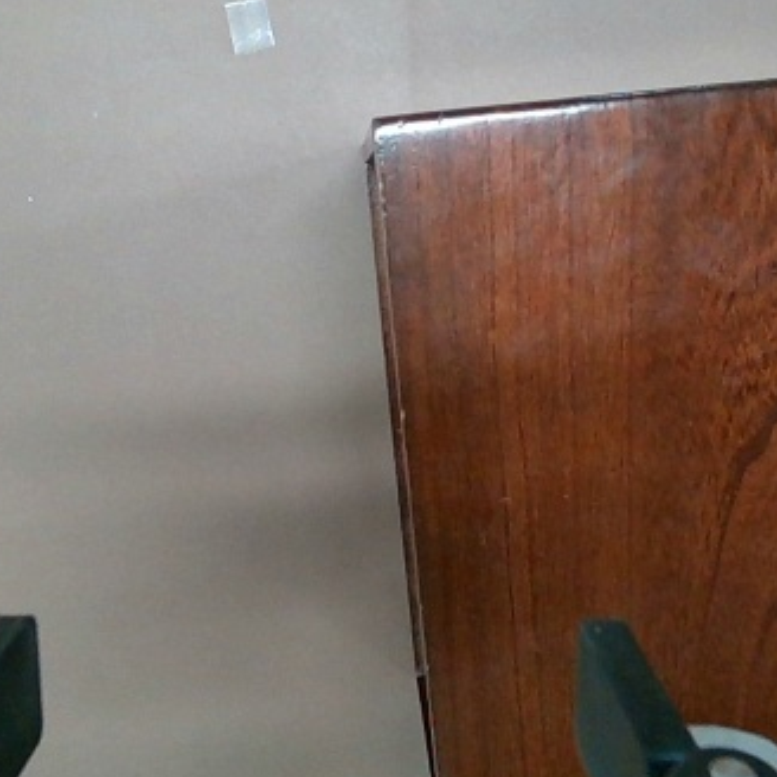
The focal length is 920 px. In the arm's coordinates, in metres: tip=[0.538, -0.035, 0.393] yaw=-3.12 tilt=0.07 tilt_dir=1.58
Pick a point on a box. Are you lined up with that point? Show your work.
Box: at (726, 444)
Where the gripper would land: (334, 313)
Gap right in the image ~ 0.156 m
Gap up in the image ~ -0.021 m
Image right, in the arm's axes = (cos(yaw), sin(yaw)) = (cos(-3.12), sin(-3.12)) = (-1.000, -0.022)
Image up, in the arm's axes = (-sin(yaw), cos(yaw)) = (0.022, -1.000)
Move = gap right * image right + gap up * image up = 0.156 * (-1.000, -0.022) + (-0.021) * (0.022, -1.000) = (-0.156, 0.018) m
New position = tip + move = (0.538, -0.035) + (-0.156, 0.018) = (0.382, -0.017) m
Distance to move = sqrt((-0.156)**2 + 0.018**2) = 0.157 m
Lined up (within 0.02 m)? 0.157 >= 0.02, so no
